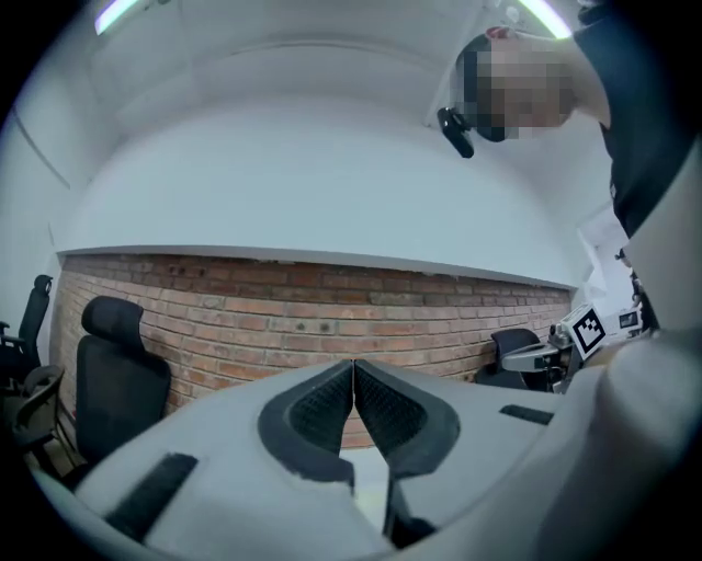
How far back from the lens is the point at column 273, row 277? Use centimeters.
60 centimeters.
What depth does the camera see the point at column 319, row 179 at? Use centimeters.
62 centimeters.
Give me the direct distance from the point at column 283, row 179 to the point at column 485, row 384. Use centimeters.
118 centimeters.
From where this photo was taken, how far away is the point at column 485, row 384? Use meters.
0.49 meters.
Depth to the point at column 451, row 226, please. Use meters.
0.66 meters.
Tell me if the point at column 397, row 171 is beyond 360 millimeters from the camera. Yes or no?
Yes.
